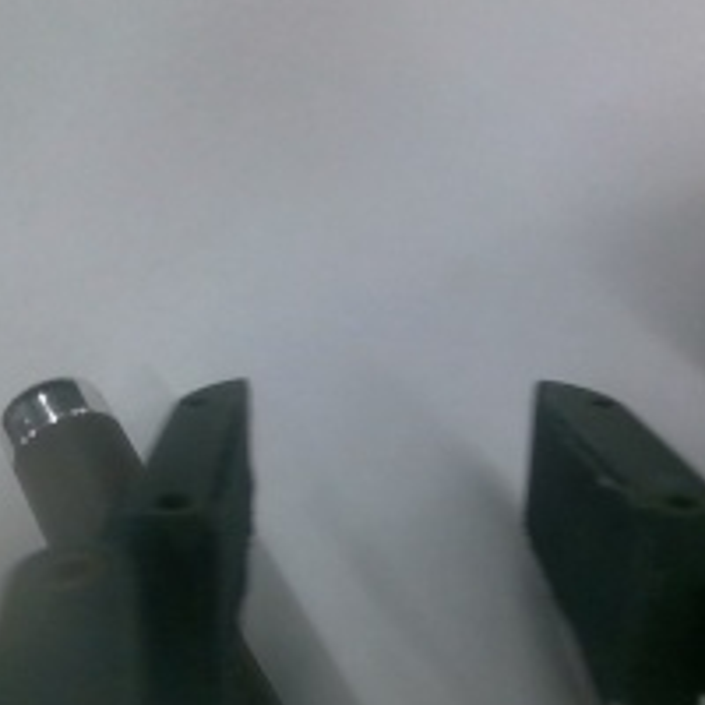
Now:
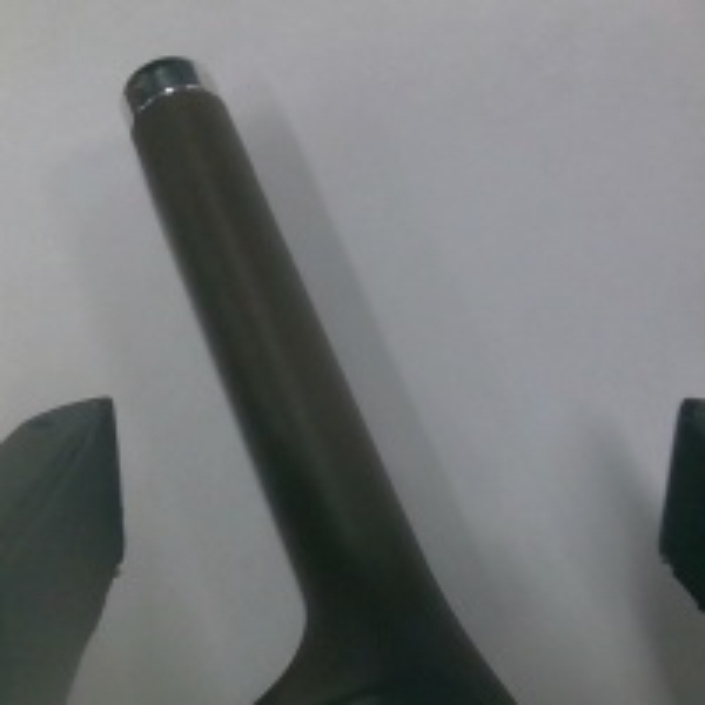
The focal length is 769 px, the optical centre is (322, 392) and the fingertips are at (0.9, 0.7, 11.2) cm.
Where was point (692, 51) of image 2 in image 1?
[583, 285]
